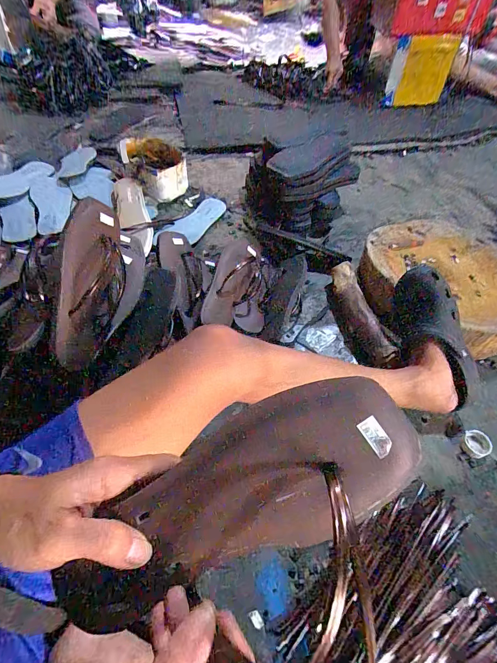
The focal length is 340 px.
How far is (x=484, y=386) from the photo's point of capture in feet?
2.10

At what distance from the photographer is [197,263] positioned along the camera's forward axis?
2.146 feet

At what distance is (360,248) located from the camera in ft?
2.83

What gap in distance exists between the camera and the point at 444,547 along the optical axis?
0.48 meters

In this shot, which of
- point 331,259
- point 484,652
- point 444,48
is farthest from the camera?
point 444,48

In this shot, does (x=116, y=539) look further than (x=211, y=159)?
No

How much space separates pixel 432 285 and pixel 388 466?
19.52 inches

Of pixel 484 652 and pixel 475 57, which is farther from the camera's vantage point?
pixel 475 57

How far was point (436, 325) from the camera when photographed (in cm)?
58.5

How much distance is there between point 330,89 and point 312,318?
1283mm

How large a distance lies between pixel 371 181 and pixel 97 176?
0.80 meters

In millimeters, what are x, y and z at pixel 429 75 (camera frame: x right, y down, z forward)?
(750, -1061, 1413)

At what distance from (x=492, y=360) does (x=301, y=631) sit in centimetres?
58.4

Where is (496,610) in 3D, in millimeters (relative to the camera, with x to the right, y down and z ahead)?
(319, 359, 438)

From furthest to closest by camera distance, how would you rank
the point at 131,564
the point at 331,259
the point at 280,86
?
1. the point at 280,86
2. the point at 331,259
3. the point at 131,564

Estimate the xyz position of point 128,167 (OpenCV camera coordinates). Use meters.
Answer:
(-0.312, -0.426, 0.885)

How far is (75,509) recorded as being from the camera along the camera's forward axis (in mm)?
218

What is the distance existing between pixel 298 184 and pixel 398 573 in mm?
795

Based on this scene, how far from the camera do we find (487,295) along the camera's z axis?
69.3 centimetres

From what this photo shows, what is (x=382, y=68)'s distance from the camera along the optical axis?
1.39 m

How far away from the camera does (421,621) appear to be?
43.2 centimetres

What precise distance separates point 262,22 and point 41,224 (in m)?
1.84

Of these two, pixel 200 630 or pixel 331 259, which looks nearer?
pixel 200 630
